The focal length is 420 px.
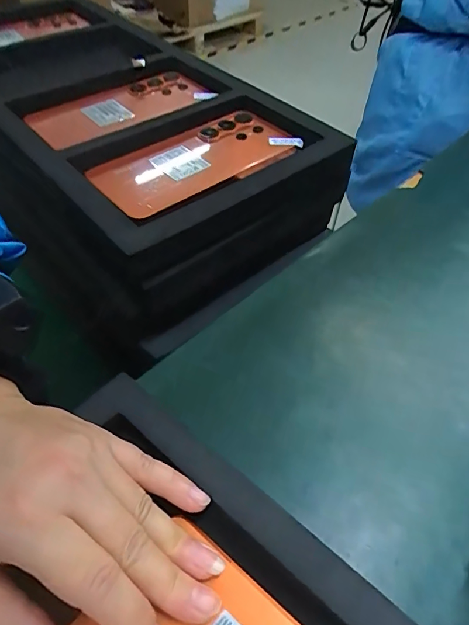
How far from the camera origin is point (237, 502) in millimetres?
207

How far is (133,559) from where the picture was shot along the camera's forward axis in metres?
0.175

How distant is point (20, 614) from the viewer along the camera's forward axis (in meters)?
0.168

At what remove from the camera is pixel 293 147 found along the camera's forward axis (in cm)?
36.9

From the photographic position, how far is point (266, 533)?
0.199 meters

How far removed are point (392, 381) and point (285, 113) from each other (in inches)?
9.97

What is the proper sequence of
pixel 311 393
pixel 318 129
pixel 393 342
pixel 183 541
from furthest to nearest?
pixel 318 129, pixel 393 342, pixel 311 393, pixel 183 541

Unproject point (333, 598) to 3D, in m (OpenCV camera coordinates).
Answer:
(0.043, 0.124, 0.183)

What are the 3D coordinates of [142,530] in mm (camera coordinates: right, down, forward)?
(-40, 96, 187)

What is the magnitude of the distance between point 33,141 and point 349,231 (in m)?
0.283

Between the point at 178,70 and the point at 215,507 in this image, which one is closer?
the point at 215,507

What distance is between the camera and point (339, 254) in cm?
36.9

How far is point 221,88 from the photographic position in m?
0.436

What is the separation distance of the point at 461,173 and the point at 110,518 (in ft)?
1.454

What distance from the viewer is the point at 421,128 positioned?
763mm

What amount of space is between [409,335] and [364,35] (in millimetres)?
802

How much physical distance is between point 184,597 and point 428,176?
1.449ft

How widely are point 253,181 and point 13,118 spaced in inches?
8.75

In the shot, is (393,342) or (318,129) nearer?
(393,342)

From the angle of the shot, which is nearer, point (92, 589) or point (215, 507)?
point (92, 589)

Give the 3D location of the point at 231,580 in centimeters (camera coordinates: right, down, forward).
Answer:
(-0.1, 12.1, 19.1)

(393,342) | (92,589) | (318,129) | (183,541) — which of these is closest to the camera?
(92,589)

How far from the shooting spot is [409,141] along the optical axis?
0.799m
